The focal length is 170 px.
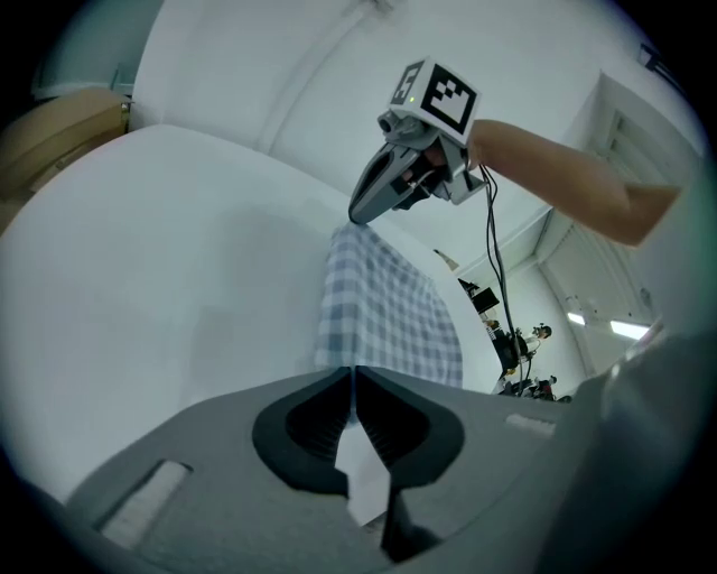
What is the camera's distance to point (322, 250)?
0.242 m

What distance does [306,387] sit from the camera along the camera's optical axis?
77 millimetres

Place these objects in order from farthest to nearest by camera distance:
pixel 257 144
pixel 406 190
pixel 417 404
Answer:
pixel 257 144
pixel 406 190
pixel 417 404

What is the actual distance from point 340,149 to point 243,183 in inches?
12.21

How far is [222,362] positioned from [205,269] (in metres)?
0.083

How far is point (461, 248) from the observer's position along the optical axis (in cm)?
118.7

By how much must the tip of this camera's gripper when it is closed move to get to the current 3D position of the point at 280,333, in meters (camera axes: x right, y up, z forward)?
(-0.074, 0.011, 0.030)

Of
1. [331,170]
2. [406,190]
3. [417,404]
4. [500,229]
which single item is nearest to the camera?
[417,404]

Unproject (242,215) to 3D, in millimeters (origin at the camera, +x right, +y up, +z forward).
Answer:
(-141, 87, 181)

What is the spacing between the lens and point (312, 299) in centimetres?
18.3

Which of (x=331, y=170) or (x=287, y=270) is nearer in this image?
(x=287, y=270)

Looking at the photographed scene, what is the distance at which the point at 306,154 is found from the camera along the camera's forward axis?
379 mm

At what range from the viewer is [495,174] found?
609mm

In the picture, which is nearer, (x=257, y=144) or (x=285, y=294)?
(x=285, y=294)

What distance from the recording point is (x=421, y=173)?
0.157 m

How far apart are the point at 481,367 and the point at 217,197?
0.658 meters

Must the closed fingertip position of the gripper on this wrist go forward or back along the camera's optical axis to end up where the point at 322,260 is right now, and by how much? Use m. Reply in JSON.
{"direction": "forward", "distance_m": 0.119}

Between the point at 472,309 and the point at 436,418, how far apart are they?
0.736m

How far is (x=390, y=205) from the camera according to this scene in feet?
0.576

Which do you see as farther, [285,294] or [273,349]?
[285,294]

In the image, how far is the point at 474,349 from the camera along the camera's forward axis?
0.406 meters

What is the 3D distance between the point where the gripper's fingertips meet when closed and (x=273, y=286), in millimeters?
116

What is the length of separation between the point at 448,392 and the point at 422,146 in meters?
0.188

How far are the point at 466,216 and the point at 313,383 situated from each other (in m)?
1.119

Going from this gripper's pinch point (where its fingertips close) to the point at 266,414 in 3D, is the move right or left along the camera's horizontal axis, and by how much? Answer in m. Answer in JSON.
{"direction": "left", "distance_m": 0.041}

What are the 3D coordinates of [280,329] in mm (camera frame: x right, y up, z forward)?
(-67, -39, 142)

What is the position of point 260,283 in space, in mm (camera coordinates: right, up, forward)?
(-93, 2, 153)
